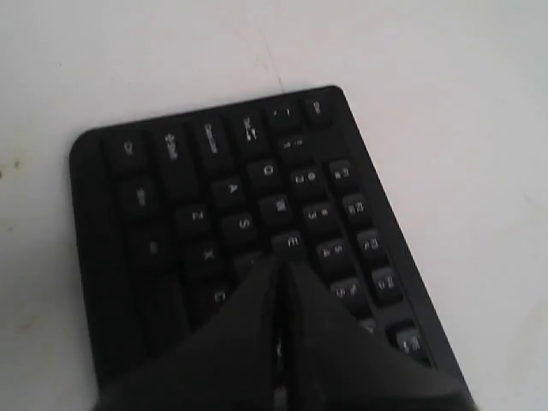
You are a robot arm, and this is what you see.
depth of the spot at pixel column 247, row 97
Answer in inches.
9.2 in.
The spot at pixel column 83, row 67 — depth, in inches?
8.7 in.
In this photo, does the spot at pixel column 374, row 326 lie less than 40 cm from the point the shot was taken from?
Yes.
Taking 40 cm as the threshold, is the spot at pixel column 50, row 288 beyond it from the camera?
No.
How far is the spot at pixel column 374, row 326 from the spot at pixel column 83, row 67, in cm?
19.1 cm.
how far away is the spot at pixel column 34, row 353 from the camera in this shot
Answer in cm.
17.2 cm.
